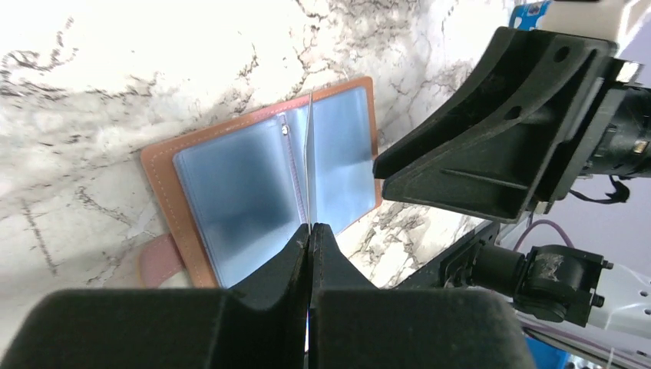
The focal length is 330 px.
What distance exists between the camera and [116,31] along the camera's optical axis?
0.424ft

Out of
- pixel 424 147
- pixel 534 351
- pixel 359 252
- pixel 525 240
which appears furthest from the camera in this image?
pixel 534 351

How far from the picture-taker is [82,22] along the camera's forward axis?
0.398 feet

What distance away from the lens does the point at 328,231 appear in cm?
12.9

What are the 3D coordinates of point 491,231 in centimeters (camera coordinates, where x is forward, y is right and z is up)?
(52.0, 25.6, -6.7)

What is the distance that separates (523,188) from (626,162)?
0.069m

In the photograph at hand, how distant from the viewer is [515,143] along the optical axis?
0.609ft

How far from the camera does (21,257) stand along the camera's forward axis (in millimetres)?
122

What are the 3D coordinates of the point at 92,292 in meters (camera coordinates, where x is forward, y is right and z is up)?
(0.033, -0.024, -0.011)

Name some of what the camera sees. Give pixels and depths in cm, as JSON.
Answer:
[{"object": "open card holder", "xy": [229, 193], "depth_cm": 17.0}]

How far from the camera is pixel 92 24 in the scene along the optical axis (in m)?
0.123

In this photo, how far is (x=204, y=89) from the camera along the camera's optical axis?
159 millimetres

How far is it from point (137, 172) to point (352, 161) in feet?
0.445

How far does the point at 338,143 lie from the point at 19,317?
0.575 feet

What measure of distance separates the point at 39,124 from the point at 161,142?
4.2cm

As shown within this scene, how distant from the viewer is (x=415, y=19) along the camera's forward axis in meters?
0.274

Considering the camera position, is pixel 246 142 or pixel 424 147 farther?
pixel 424 147
